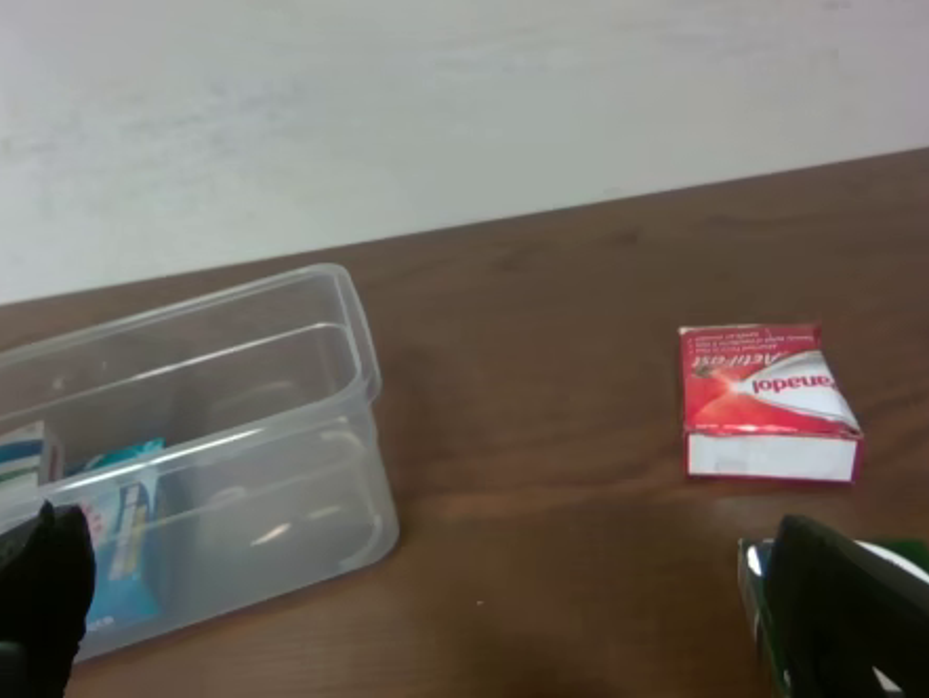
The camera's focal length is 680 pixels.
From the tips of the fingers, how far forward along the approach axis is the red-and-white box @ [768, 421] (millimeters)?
178 mm forward.
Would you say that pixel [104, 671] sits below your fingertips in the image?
Yes.
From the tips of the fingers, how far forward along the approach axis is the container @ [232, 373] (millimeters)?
253 mm forward.
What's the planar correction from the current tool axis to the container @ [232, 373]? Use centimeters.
Move 10.9 cm left and 11.1 cm down.
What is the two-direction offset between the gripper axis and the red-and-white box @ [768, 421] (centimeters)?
It's 14.6 cm right and 9.2 cm down.
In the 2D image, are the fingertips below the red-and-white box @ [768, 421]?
Yes.
